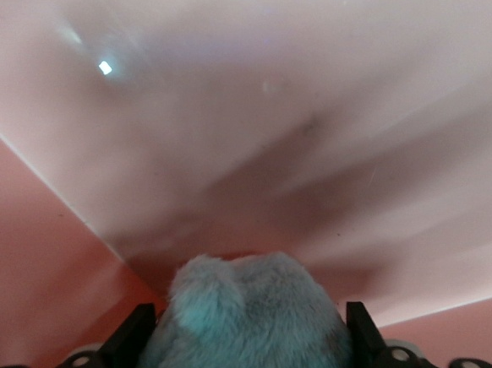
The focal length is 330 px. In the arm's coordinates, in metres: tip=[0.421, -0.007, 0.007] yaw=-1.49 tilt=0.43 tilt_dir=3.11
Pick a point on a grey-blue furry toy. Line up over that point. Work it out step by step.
Grey-blue furry toy: at (244, 323)
Going straight down, the gripper lands at: (253, 289)
Offset right in the image ~ 0.001 m
Offset up in the image ~ 0.029 m (measured in the arm's xy plane; from this camera angle, the point appears below the landing spot)
Image right, in the arm's axes = (cos(yaw), sin(yaw)) = (cos(-1.49), sin(-1.49)) = (0.081, -0.997)
Image up, in the arm's axes = (-sin(yaw), cos(yaw)) = (0.997, 0.081)
Move = offset right * image right + offset up * image up = 0.001 * (0.081, -0.997) + 0.029 * (0.997, 0.081) = (0.029, 0.001) m
Goal = tip + move = (0.421, -0.007) + (0.029, 0.001) = (0.450, -0.006) m
Length of the move = sqrt(0.029**2 + 0.001**2) = 0.029 m
Lined up before the move (within 0.02 m)? 0.029 >= 0.02, so no
